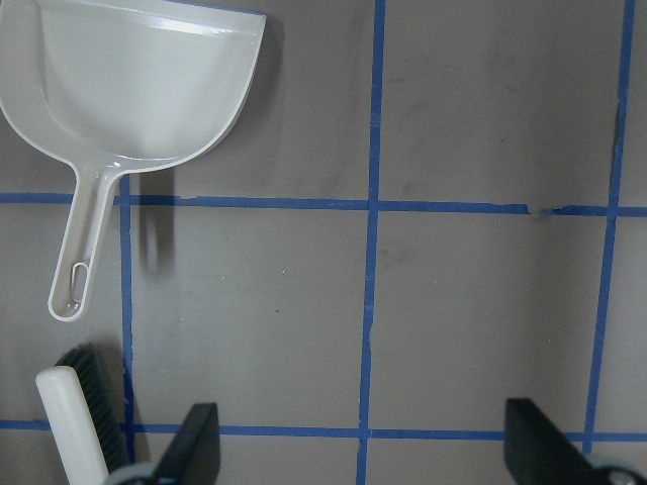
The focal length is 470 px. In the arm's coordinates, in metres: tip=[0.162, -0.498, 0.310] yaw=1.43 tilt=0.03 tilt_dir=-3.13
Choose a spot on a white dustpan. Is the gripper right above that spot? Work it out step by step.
White dustpan: at (119, 88)
Going straight down, the gripper lands at: (340, 281)
Error right in the image ≈ -0.208 m
Error up in the image ≈ 0.193 m
Image right, in the arm's axes = (cos(yaw), sin(yaw)) = (cos(1.43), sin(1.43)) = (0.140, 0.990)
Image up, in the arm's axes = (-sin(yaw), cos(yaw)) = (-0.990, 0.140)
Move = error right * image right + error up * image up = -0.208 * (0.140, 0.990) + 0.193 * (-0.990, 0.140) = (-0.220, -0.179) m
Target = tip + move = (0.162, -0.498) + (-0.220, -0.179) = (-0.058, -0.677) m
Distance to move = sqrt((-0.220)^2 + (-0.179)^2) = 0.284 m
Lined up (within 0.02 m)? 0.284 >= 0.02, so no
